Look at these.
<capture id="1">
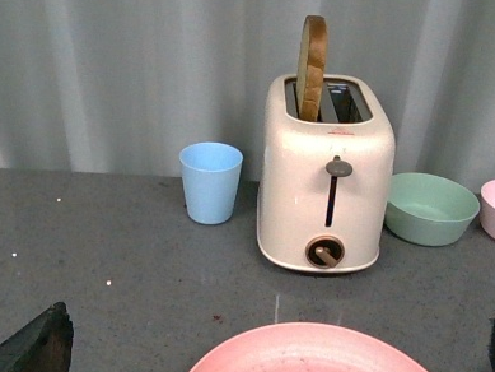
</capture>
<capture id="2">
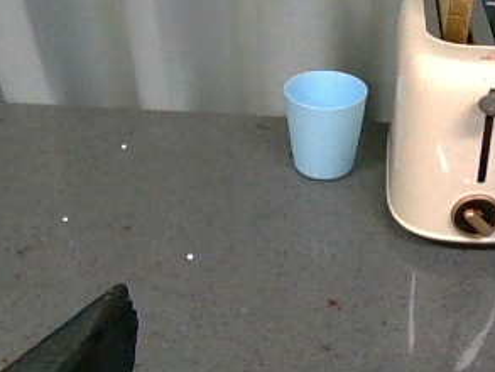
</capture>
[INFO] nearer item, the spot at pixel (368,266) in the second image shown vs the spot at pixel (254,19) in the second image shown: spot at pixel (368,266) in the second image shown
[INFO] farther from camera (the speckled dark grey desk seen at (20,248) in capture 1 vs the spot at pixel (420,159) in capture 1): spot at pixel (420,159) in capture 1
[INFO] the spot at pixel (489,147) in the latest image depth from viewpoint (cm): 47.4
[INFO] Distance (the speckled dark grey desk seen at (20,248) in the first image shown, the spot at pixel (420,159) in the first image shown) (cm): 55.0
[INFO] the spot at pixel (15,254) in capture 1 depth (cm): 56.8
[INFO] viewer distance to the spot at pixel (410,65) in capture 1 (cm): 65.9
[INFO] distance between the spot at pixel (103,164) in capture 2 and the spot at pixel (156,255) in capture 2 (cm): 16.1
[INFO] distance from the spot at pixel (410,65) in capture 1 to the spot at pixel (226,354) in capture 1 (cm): 43.8
